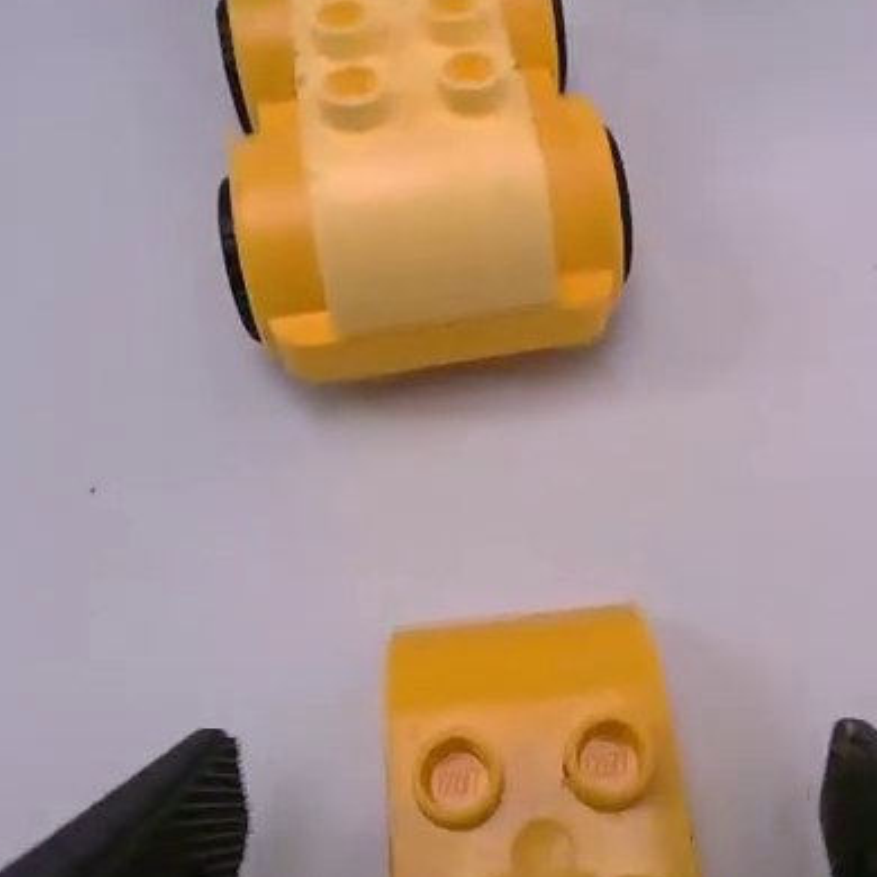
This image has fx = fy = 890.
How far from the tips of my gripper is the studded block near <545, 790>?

0.2 in

